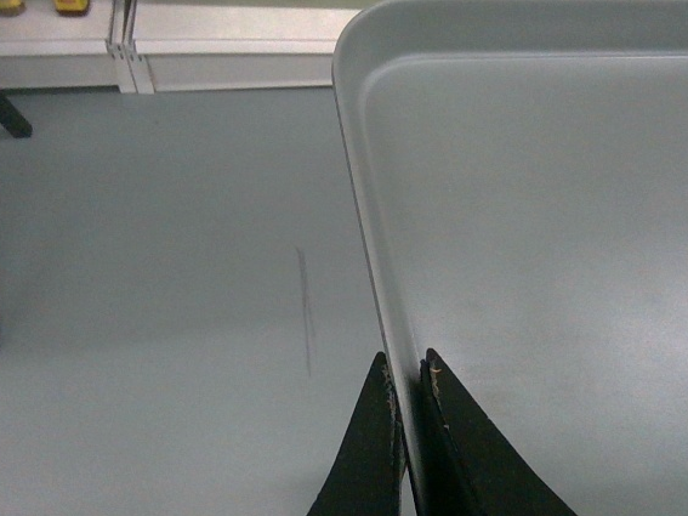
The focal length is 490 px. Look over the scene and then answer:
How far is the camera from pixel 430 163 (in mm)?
131

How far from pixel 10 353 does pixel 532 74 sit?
1058 millimetres

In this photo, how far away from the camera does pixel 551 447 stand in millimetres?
95

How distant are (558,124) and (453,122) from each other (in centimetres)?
3.3

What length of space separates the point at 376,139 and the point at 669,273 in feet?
0.273

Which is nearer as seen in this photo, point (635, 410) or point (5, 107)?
point (635, 410)

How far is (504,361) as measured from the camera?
0.340 ft

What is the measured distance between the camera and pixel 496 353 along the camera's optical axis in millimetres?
105

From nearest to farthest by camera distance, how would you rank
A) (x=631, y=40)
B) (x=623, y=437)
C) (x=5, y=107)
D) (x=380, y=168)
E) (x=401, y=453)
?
(x=401, y=453) → (x=623, y=437) → (x=380, y=168) → (x=631, y=40) → (x=5, y=107)

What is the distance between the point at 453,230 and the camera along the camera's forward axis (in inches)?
4.75

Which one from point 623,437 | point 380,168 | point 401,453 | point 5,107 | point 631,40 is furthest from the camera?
point 5,107

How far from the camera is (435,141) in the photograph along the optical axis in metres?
0.135

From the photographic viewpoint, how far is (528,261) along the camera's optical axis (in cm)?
11.8

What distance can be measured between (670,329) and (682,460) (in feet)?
0.098

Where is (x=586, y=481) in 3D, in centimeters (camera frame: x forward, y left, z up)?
(9.3, -4.7, -4.4)

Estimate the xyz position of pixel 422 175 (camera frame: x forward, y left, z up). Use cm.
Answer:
(12.9, -2.1, 2.2)

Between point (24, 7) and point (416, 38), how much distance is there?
55.29 inches

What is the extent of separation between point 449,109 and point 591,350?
0.251ft

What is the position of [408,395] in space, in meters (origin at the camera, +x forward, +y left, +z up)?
(0.087, -0.011, -0.024)

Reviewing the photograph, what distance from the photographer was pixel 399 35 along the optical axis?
0.464 ft

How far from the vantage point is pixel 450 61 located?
149 millimetres

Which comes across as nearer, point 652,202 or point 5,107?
point 652,202

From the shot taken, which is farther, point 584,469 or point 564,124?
point 564,124
